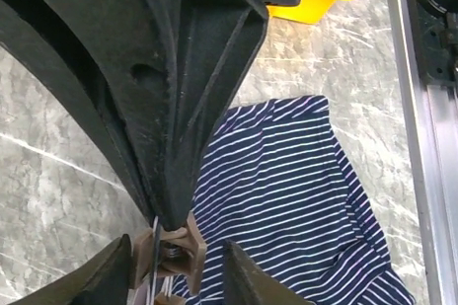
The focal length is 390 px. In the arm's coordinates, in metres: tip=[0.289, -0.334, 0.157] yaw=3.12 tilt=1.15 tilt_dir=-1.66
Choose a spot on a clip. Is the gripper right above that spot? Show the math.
Clip: pixel (184, 247)
Going straight down, the gripper lands at: (176, 248)
Error right in the image ~ 0.003 m
Error up in the image ~ 0.001 m
Image right, in the arm's axes = (cos(yaw), sin(yaw)) = (cos(3.12), sin(3.12)) = (-1.000, 0.022)
Image up, in the arm's axes = (-sin(yaw), cos(yaw)) = (-0.022, -1.000)
Move = error right * image right + error up * image up = 0.003 * (-1.000, 0.022) + 0.001 * (-0.022, -1.000) = (-0.003, -0.001) m
Goal = tip + move = (0.289, -0.334) + (-0.003, -0.001) = (0.286, -0.335) m
Length of the move = sqrt((-0.003)**2 + (-0.001)**2) = 0.003 m
Lined up (within 0.02 m)? 0.003 < 0.02, so yes
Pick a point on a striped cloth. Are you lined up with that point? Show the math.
Striped cloth: pixel (279, 192)
Going straight down, the gripper lands at: (176, 248)
Error right in the image ~ 0.096 m
Error up in the image ~ 0.068 m
Image right, in the arm's axes = (cos(yaw), sin(yaw)) = (cos(3.12), sin(3.12)) = (-1.000, 0.022)
Image up, in the arm's axes = (-sin(yaw), cos(yaw)) = (-0.022, -1.000)
Move = error right * image right + error up * image up = 0.096 * (-1.000, 0.022) + 0.068 * (-0.022, -1.000) = (-0.097, -0.066) m
Goal = tip + move = (0.289, -0.334) + (-0.097, -0.066) = (0.192, -0.400) m
Length of the move = sqrt((-0.097)**2 + (-0.066)**2) = 0.117 m
Lined up (within 0.02 m)? 0.117 >= 0.02, so no
